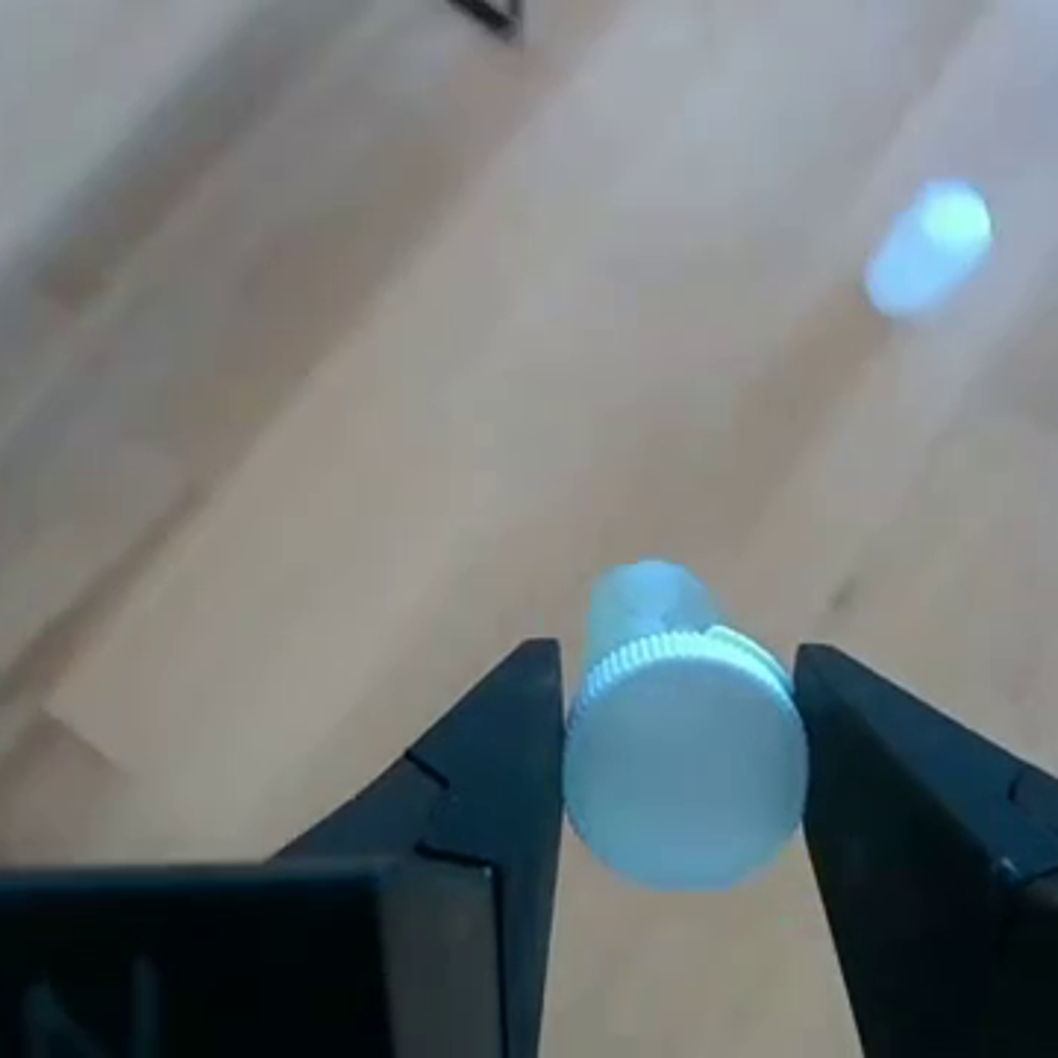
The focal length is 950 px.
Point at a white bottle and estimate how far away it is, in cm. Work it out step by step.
Pixel: (938, 236)
Edge pixels: (875, 304), (981, 198)
Size in pixels = √((981 - 875)² + (304 - 198)²) = 150 px
Real size ≈ 6.5 cm
Distance from the camera = focal length × real size / size in pixels = 950 × 6.5 / 150 = 41.2 cm
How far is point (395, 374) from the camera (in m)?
0.413
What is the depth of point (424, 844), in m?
0.065
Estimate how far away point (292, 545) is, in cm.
39.6
